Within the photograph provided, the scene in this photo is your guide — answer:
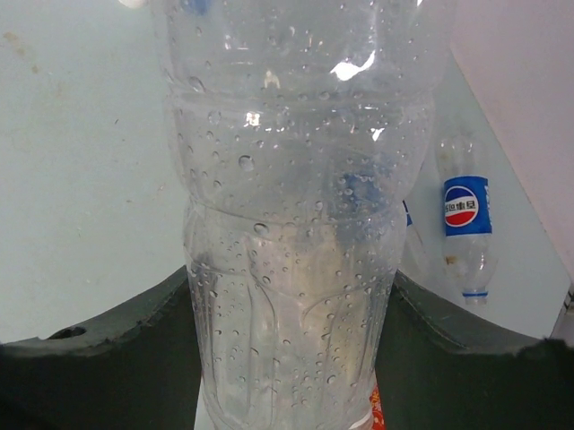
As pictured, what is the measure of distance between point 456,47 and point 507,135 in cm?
17.3

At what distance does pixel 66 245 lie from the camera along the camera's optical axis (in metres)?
0.297

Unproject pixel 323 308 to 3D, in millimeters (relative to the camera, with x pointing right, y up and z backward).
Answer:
(10, -25, -104)

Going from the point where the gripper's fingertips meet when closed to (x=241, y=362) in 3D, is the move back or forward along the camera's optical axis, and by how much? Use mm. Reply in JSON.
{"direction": "back", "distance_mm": 39}

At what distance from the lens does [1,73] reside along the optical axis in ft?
0.955

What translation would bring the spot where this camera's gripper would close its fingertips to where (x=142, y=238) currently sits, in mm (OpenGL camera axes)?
(-123, -2, -178)

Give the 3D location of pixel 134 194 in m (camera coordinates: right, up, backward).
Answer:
(-0.130, 0.017, -0.329)

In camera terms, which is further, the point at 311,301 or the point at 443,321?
the point at 311,301

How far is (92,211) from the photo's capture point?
1.017 feet

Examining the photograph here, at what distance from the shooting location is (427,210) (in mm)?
522

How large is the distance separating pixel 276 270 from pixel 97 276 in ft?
0.835

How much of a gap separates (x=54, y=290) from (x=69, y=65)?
7.17 inches

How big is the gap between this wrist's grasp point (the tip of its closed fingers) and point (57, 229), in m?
0.229

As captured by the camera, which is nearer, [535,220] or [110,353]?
[110,353]

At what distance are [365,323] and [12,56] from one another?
0.336 meters

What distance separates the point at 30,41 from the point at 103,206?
0.142 meters

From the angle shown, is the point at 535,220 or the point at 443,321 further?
the point at 535,220

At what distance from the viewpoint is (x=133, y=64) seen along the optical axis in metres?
0.344

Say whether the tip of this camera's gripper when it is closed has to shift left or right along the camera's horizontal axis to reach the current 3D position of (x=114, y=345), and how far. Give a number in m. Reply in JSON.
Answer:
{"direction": "left", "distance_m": 0.031}

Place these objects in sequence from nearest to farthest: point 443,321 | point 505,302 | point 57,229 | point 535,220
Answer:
point 443,321 < point 57,229 < point 505,302 < point 535,220

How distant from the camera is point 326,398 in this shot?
114 millimetres

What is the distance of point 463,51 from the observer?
620mm

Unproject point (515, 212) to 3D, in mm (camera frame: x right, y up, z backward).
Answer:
(387, 4, -649)

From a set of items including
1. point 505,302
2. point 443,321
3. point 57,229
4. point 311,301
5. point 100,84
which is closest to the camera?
point 443,321

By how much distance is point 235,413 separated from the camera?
0.119m

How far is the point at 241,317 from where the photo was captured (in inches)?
4.19

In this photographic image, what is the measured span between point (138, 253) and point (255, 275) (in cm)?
25.1
